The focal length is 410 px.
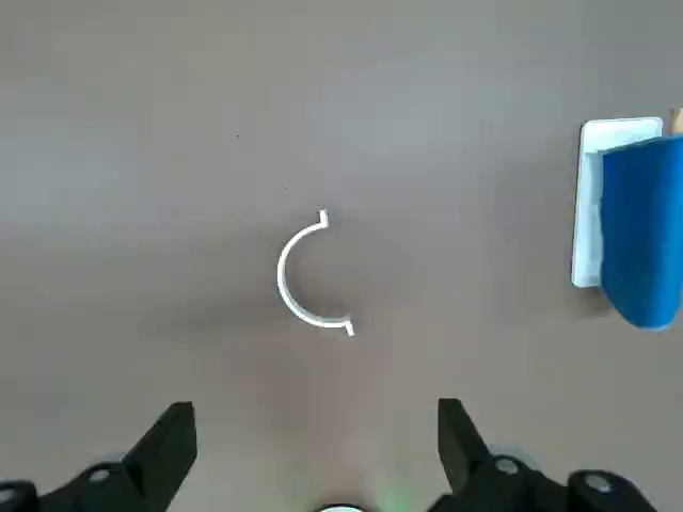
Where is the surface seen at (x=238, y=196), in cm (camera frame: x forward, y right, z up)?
(61.0, -15.4, 9.0)

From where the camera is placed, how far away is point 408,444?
0.685m

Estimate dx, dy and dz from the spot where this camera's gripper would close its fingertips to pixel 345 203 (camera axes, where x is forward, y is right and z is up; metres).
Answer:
(0.452, 0.012, 0.135)

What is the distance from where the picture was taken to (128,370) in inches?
26.35

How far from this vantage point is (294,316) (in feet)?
2.119

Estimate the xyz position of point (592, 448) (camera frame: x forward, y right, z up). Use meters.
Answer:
(0.675, 0.412, -0.315)

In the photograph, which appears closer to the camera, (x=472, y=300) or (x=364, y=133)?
(x=364, y=133)

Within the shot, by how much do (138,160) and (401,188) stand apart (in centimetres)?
38.8

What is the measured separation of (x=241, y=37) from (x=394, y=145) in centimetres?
25.6

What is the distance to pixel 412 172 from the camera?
59.4cm

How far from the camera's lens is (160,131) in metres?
0.593

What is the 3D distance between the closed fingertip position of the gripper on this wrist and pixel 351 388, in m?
0.536

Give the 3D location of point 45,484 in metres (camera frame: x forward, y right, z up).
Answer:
(0.717, -0.519, -0.396)

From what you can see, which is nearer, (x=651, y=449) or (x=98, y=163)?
(x=98, y=163)

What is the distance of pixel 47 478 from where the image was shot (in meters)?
0.714

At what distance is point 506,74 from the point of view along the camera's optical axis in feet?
1.843

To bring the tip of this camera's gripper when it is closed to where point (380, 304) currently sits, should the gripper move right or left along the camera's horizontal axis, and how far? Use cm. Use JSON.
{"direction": "right", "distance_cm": 6.6}

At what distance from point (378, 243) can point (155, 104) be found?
0.378 metres

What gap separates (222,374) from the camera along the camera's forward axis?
0.668 m

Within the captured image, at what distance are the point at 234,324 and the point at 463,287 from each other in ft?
1.181

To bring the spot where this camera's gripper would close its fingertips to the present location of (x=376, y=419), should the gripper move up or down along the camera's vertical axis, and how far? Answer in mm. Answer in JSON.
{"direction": "down", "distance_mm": 211}

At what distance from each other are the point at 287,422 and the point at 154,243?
359 millimetres

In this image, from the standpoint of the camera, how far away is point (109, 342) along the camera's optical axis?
2.165ft

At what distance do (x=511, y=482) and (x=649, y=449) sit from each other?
79.2 cm

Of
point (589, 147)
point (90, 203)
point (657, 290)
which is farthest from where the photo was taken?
point (90, 203)

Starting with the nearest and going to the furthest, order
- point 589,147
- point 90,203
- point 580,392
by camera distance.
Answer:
point 589,147 → point 90,203 → point 580,392

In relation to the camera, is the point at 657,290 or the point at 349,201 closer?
the point at 657,290
